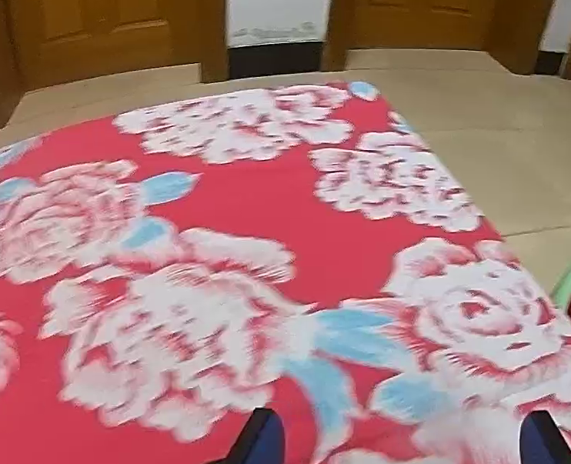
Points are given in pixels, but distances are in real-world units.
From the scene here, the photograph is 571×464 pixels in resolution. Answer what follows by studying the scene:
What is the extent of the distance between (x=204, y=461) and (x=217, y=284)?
0.297 ft

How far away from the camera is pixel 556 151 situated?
1382 mm

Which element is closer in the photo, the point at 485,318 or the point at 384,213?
the point at 485,318

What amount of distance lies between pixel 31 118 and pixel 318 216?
1694 millimetres

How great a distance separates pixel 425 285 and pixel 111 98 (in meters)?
1.650

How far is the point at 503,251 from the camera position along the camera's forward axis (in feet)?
0.808

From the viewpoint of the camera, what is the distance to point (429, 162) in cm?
31.2

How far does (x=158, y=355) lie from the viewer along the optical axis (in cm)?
20.4

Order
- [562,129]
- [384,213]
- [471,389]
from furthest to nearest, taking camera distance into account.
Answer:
[562,129] > [384,213] > [471,389]

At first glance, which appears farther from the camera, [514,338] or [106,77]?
[106,77]

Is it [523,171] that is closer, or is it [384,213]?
[384,213]

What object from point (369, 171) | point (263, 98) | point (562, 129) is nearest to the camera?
point (369, 171)

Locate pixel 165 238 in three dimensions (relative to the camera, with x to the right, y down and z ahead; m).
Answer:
(-0.067, 0.002, 0.260)

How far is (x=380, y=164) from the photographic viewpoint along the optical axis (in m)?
0.310

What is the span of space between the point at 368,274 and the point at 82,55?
186.6cm

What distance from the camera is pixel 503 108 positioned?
1.584 m

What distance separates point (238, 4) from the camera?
1.504 metres

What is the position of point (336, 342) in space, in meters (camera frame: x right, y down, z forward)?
(0.022, 0.049, 0.204)

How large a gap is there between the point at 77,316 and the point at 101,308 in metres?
0.014

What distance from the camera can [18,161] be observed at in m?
0.335

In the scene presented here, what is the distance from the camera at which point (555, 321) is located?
20.6 cm

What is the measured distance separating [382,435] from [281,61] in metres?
1.672

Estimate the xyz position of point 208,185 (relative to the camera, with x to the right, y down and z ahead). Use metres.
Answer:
(-0.048, -0.030, 0.294)
